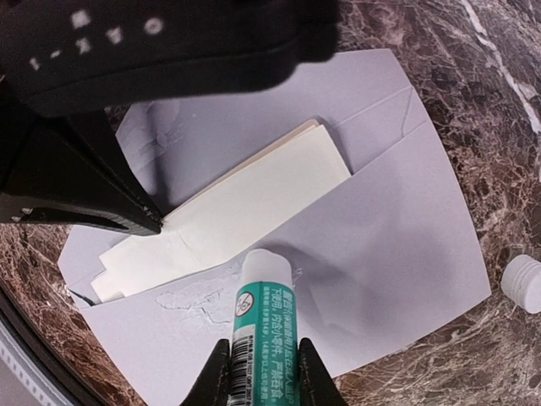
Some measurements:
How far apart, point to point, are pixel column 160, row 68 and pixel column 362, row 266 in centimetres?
11.6cm
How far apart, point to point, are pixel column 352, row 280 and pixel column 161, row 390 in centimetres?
14.1cm
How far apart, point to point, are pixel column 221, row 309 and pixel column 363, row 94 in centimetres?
11.7cm
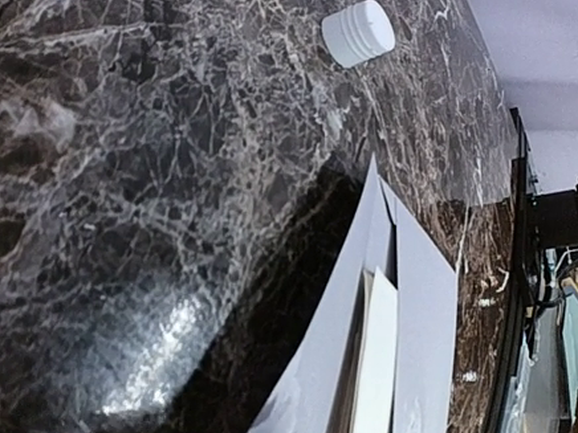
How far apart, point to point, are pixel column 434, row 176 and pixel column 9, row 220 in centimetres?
22.3cm
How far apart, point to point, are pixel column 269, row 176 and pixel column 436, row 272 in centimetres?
13.0cm
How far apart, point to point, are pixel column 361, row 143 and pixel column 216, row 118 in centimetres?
8.1cm
